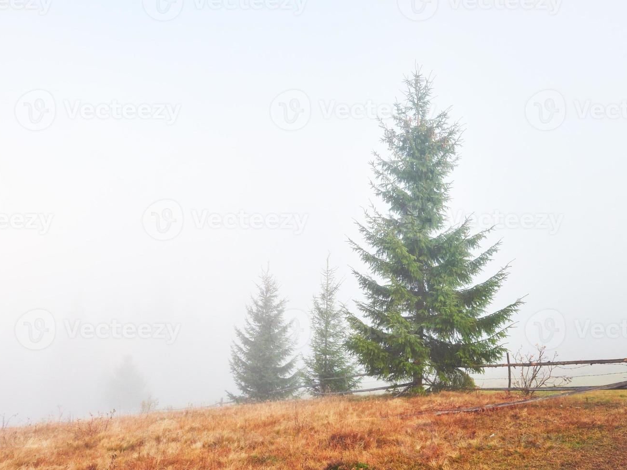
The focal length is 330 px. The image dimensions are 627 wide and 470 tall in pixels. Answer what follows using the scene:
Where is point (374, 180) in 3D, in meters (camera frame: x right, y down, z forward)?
(2.78, -2.46, 14.91)

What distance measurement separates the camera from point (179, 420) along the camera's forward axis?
1082 centimetres

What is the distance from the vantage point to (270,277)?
2503 cm

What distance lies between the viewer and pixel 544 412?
8.24 m

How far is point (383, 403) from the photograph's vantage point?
10935 millimetres

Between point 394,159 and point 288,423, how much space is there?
11208mm

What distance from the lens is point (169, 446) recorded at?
7443 millimetres

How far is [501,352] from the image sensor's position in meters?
11.8

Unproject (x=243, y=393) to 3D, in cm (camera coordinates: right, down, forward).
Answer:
(-486, 1123, 2366)

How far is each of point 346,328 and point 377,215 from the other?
677cm

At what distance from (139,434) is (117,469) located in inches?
115

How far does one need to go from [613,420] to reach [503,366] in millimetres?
4598

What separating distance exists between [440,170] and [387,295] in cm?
586

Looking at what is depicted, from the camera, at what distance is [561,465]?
5.04m

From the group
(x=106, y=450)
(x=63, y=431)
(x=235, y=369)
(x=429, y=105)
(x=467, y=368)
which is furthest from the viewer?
(x=235, y=369)

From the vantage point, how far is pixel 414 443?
6.49 meters

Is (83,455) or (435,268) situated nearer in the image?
(83,455)

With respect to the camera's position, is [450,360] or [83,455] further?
[450,360]

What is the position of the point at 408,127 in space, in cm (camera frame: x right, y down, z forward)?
(432, -484, 1488)

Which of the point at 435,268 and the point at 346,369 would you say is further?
the point at 346,369

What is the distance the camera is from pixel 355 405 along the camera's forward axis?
1145 centimetres

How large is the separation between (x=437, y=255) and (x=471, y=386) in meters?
5.19

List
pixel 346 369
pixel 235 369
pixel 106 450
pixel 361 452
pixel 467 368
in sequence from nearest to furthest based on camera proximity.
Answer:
1. pixel 361 452
2. pixel 106 450
3. pixel 467 368
4. pixel 346 369
5. pixel 235 369
